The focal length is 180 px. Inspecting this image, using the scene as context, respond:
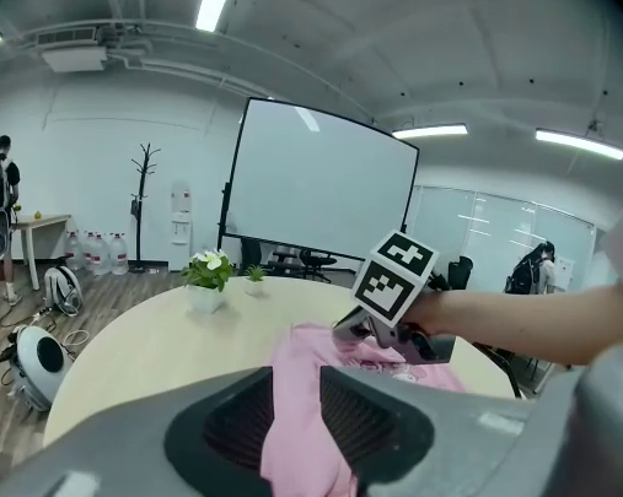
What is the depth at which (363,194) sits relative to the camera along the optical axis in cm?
120.7

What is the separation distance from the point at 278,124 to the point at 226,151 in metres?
2.018

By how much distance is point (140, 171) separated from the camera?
1830mm

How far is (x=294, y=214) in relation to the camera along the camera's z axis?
1154 millimetres

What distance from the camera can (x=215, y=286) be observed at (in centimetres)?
35.5

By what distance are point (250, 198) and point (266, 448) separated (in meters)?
1.142

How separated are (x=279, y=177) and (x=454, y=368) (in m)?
1.178

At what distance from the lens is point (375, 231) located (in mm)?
1270

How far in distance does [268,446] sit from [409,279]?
23.6cm

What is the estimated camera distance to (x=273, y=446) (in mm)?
132

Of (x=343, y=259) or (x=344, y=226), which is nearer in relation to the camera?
(x=344, y=226)

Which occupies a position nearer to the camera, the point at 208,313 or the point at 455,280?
the point at 208,313

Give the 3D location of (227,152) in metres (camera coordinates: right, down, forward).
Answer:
(-1.240, -1.512, 2.583)

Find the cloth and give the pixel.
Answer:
(305, 463)

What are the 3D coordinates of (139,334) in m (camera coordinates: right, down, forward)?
(-0.311, 0.146, 0.230)

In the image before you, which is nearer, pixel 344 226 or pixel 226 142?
pixel 344 226

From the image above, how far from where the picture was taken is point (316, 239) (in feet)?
3.964

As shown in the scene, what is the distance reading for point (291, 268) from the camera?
1.282 metres
